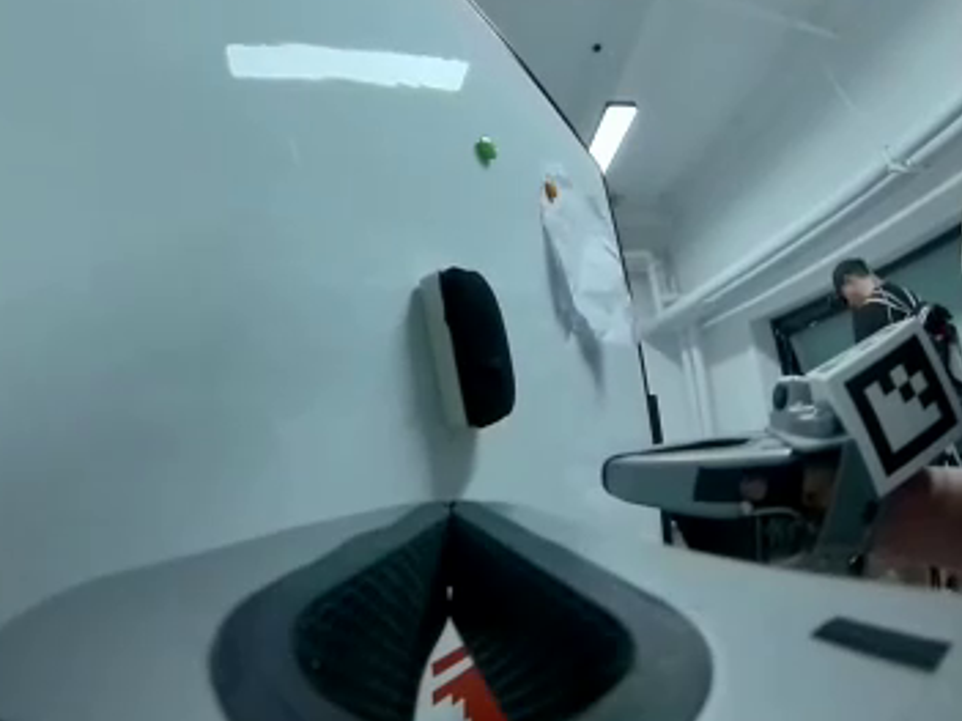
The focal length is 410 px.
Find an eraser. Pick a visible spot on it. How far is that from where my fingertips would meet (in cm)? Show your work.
Where the fingertips would meet: pixel (477, 493), depth ≈ 11.0 cm
Eraser: pixel (470, 349), depth ≈ 28.2 cm
Ahead = object depth - fingertip depth = 28.2 - 11.0 = 17.2 cm
Right of the fingertips ≈ 0.7 cm
Down from the fingertips ≈ -2.2 cm
Distance = √(ahead² + right² + down²) = √(17.2² + 0.7² + (-2.2)²) = 17.4 cm
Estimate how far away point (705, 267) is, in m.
3.515
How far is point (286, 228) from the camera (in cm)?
23.1
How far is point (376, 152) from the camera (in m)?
0.314
